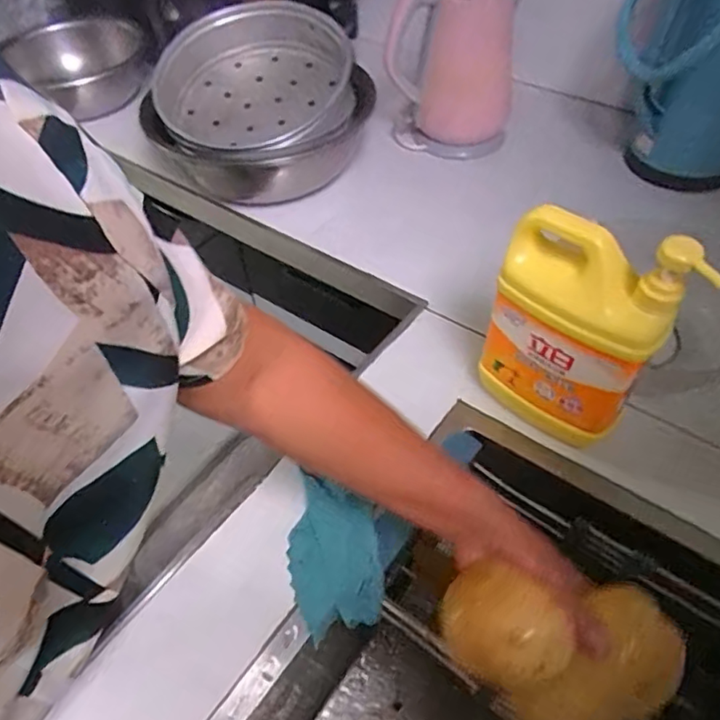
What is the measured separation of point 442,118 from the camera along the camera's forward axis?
99.0cm

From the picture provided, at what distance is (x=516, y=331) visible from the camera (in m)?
0.530

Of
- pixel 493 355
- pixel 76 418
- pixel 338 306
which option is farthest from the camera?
pixel 338 306

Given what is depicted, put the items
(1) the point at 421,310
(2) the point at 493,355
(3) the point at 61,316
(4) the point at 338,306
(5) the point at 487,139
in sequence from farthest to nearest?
1. (5) the point at 487,139
2. (4) the point at 338,306
3. (1) the point at 421,310
4. (2) the point at 493,355
5. (3) the point at 61,316

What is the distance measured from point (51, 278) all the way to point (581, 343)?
1.313 feet

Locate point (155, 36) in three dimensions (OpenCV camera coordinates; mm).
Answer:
(-374, -591, 1069)

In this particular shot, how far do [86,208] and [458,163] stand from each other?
800mm

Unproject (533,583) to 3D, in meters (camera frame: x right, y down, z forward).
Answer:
(0.115, 0.149, 0.371)

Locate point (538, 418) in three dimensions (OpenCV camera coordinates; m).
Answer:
(0.182, 0.061, 0.578)

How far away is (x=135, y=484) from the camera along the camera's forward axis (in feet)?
1.070

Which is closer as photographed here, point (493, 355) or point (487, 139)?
point (493, 355)

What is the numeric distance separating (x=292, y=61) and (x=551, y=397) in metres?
0.658

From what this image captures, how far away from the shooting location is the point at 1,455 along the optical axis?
0.778 ft

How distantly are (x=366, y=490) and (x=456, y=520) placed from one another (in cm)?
7.0

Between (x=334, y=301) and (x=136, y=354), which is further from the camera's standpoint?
(x=334, y=301)

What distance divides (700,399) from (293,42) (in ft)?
2.453

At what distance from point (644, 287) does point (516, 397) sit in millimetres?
183

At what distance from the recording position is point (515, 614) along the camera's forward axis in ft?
1.144

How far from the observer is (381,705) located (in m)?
0.594

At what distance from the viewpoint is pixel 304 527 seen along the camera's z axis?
0.534 metres

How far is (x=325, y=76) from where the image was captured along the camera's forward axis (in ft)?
2.857

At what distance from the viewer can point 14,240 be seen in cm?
20.8

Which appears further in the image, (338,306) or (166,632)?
(338,306)
